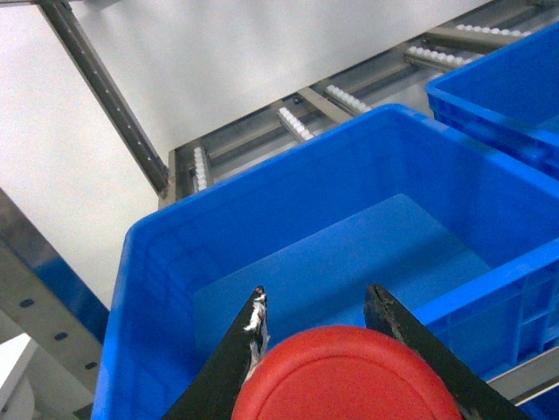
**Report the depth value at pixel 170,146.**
about 1083 mm

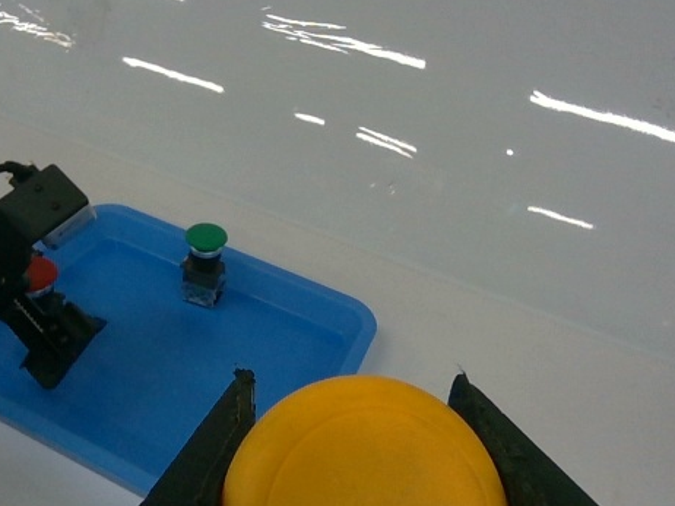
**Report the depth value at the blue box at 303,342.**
about 543 mm

